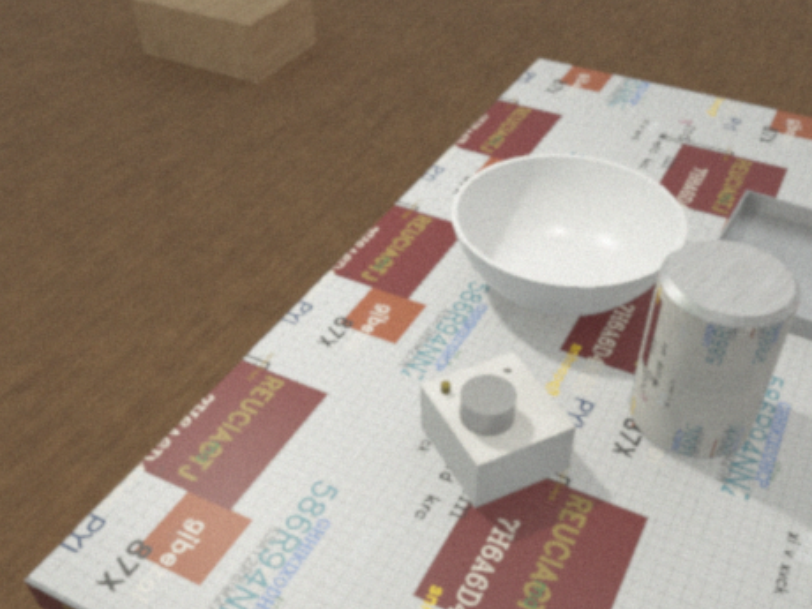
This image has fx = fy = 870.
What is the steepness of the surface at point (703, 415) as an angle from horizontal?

90°

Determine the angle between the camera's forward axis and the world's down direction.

50°

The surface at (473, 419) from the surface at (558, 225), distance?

0.249 meters

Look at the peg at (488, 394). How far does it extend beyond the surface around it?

0.017 meters

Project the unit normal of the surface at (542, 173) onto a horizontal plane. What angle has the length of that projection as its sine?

71°

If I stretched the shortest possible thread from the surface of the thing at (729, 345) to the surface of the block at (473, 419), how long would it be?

0.052 meters

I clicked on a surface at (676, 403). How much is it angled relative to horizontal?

90°

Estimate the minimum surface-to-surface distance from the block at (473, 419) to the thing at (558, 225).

0.048 meters

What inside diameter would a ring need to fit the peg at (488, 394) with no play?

0.031 meters

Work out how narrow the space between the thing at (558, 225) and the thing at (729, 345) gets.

0.034 meters

